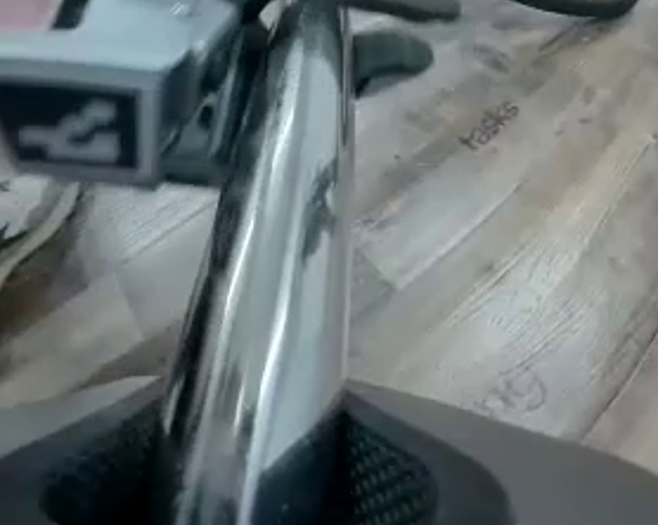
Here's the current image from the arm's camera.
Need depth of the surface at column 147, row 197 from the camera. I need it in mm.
approximately 384 mm
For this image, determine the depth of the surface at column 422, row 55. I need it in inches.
approximately 6.3 in
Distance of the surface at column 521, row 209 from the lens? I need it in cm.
approximately 35.4 cm
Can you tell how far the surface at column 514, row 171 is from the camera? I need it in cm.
approximately 37.2 cm
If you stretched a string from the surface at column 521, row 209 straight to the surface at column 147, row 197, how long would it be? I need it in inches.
approximately 16.2 in
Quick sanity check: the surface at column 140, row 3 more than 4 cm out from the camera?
yes
